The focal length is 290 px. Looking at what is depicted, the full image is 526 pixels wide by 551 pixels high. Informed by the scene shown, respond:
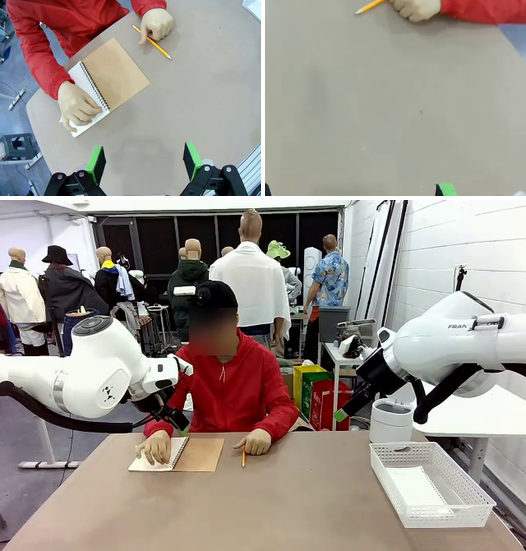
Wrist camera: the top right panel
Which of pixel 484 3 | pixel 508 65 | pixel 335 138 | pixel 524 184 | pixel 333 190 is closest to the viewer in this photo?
pixel 333 190

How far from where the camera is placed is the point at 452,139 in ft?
1.524

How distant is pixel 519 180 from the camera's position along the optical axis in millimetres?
461

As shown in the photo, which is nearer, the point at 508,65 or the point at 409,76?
the point at 409,76

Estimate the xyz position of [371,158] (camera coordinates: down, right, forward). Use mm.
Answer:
(92, -36, 431)

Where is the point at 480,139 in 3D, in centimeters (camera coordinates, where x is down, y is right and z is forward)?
(6.9, 14.6, 47.3)

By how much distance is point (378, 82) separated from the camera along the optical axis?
1.560ft

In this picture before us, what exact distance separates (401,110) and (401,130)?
34 millimetres

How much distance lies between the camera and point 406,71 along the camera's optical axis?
0.491 meters

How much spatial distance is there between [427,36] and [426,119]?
0.524 feet

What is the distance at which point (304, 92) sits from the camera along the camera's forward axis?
0.447m

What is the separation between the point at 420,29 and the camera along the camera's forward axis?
52.8cm

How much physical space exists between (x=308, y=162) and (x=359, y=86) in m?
0.147

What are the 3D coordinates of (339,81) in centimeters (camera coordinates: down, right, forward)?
(-2.7, -9.1, 46.4)

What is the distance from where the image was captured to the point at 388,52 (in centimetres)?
49.8

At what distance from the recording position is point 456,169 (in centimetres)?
44.8

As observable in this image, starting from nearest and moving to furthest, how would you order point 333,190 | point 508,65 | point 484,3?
point 333,190
point 484,3
point 508,65

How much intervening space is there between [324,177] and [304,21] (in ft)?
0.920

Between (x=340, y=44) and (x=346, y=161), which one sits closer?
(x=346, y=161)

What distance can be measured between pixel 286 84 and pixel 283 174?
0.148m

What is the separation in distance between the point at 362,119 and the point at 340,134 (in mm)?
42

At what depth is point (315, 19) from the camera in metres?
0.498

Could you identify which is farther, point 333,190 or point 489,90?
point 489,90
